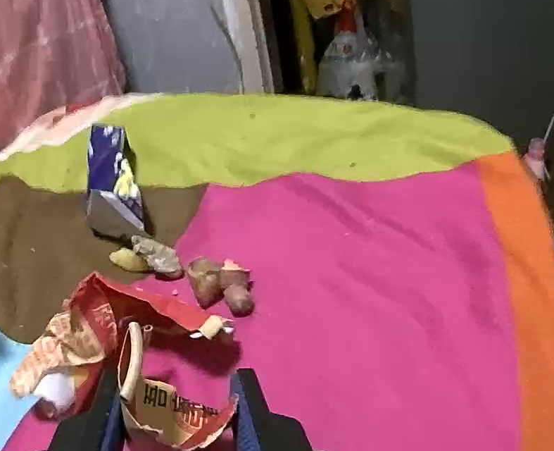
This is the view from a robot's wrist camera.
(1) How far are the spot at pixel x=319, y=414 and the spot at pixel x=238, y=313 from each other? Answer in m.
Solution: 0.057 m.
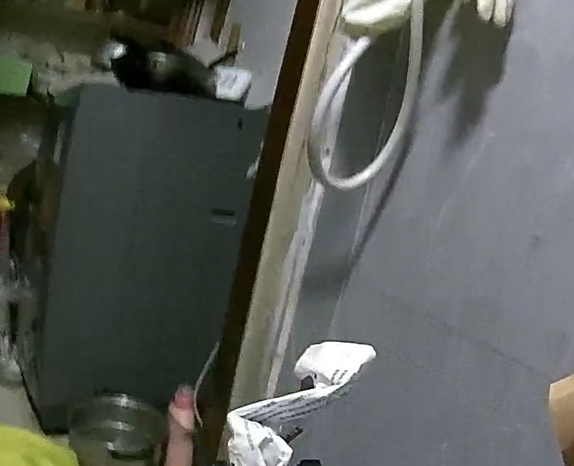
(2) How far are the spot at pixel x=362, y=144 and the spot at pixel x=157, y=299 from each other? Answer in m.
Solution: 0.589 m.
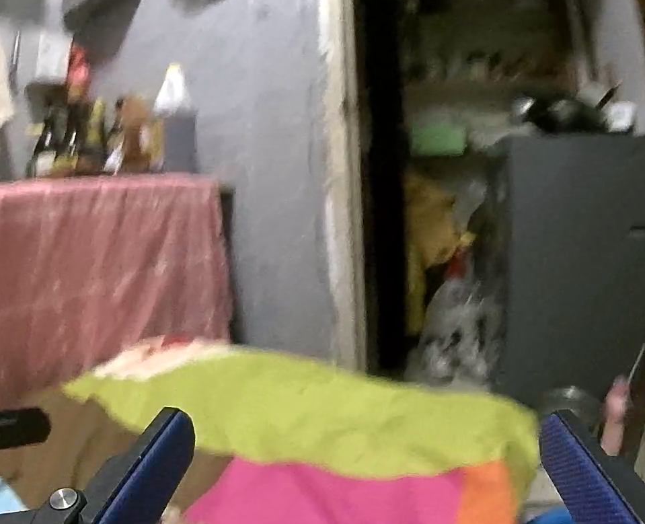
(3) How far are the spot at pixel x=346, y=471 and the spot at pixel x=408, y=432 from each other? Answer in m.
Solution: 0.056 m.
